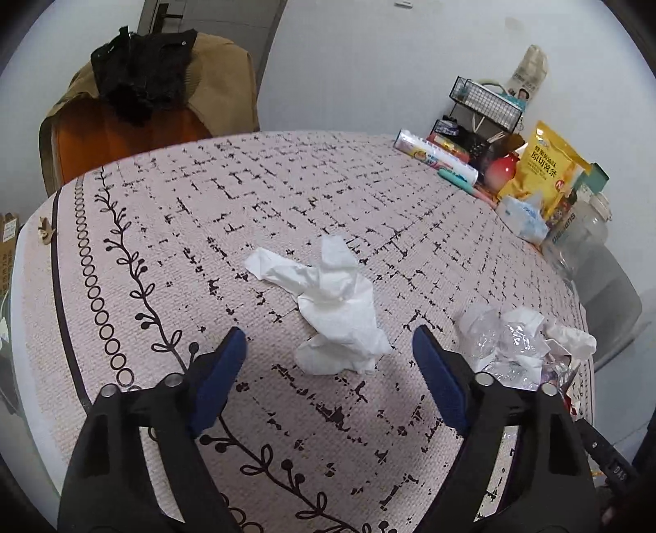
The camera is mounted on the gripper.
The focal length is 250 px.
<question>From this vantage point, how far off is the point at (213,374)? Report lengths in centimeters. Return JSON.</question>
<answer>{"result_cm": 7.4}</answer>
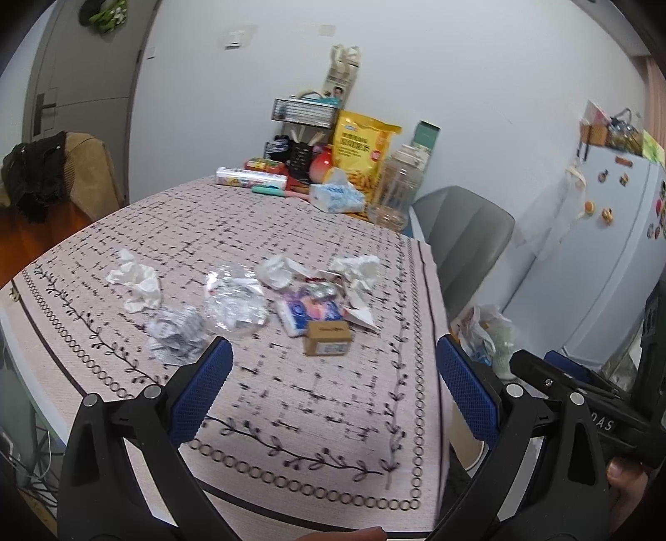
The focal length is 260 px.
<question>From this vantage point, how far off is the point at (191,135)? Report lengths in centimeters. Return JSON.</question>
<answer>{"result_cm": 113.8}</answer>
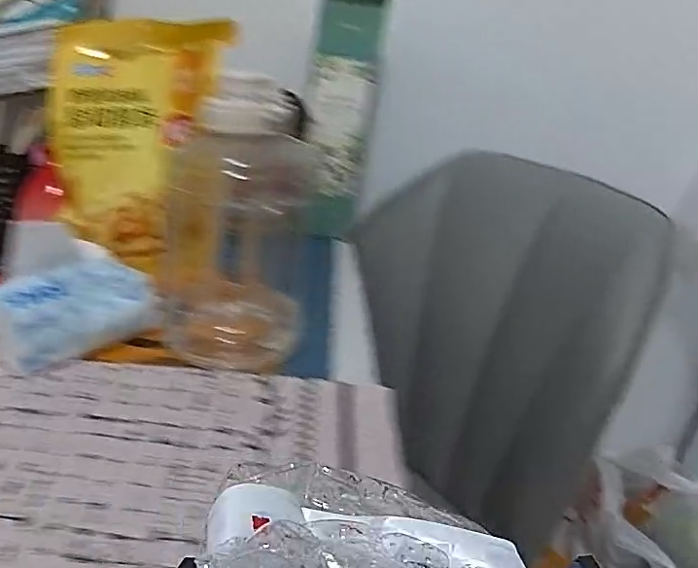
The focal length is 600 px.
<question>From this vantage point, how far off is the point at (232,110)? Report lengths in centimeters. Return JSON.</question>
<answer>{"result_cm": 42.1}</answer>
